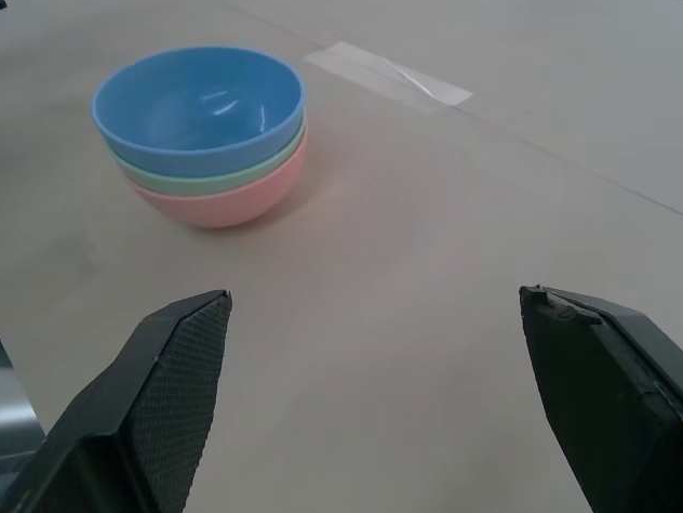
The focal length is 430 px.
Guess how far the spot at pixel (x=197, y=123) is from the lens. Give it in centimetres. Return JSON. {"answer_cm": 32.1}
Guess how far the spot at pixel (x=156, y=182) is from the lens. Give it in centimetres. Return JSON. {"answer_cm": 24.5}
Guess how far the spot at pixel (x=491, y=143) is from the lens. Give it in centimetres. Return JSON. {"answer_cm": 37.0}
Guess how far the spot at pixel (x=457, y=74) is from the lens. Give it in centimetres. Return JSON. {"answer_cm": 44.1}
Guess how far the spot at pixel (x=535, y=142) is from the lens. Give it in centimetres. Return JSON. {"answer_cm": 37.1}
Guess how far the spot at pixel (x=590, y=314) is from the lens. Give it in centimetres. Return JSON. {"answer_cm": 7.6}
